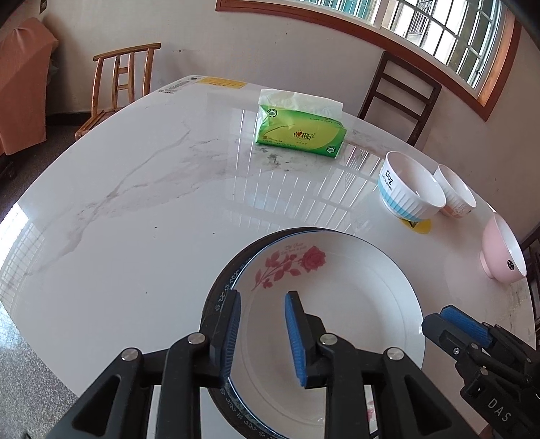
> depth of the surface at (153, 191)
9.4 in from the camera.
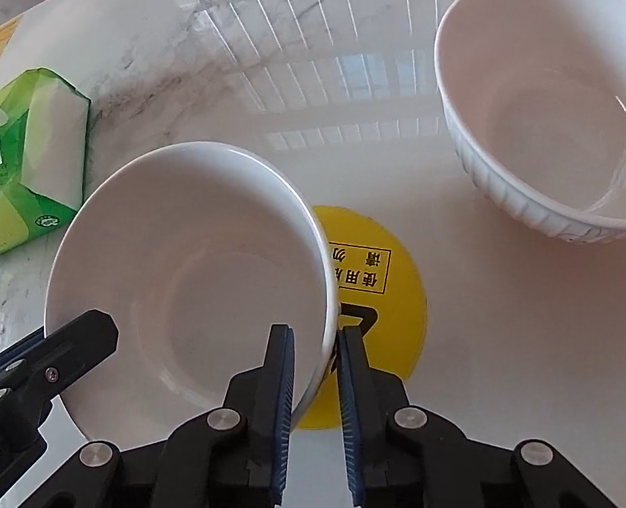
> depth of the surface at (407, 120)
7.6 in from the camera.
